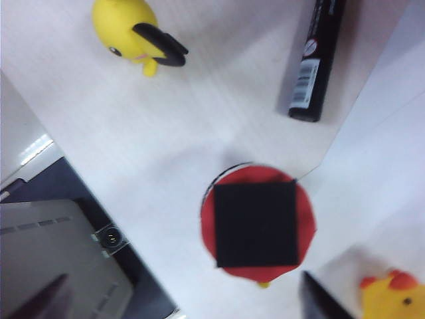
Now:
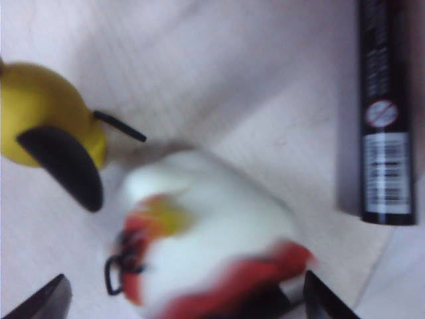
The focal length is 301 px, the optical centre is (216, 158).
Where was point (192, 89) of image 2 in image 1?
[217, 20]
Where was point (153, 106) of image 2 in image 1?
[190, 31]
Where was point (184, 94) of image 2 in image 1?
[212, 23]
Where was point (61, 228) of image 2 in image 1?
[126, 114]
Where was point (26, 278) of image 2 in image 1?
[102, 147]
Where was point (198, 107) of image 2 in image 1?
[221, 33]
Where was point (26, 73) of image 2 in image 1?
out of view
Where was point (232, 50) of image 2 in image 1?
out of view
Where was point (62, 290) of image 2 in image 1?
on the gripper
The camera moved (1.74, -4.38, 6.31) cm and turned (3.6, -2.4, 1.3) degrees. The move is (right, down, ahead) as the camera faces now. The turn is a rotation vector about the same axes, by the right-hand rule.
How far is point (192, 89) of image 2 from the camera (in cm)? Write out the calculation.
Same point in image 1: (217, 20)
Lens distortion: small
With the camera's turn undone = (217, 20) rotated by (-3.6, 2.4, -1.3) degrees = (227, 42)
Disparity in y = 42 - 89 = -47 px
Pixels from centre = 42 - 158 = -116 px
Depth = (focal length * move down - pixels from centre * move ahead) / disparity = (301 * (-4.38) - (-116) * 6.31) / (-47) = (-1318.38 - (-731.96)) / (-47) = -586.42 / (-47) = 12.5 cm
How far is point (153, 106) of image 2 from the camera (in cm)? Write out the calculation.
Same point in image 1: (190, 31)
Lens distortion: small
With the camera's turn undone = (190, 31) rotated by (-3.6, 2.4, -1.3) degrees = (201, 54)
Disparity in y = 54 - 106 = -52 px
Pixels from centre = 54 - 158 = -104 px
Depth = (focal length * move down - pixels from centre * move ahead) / disparity = (301 * (-4.38) - (-104) * 6.31) / (-52) = (-1318.38 - (-656.24)) / (-52) = -662.14 / (-52) = 12.7 cm
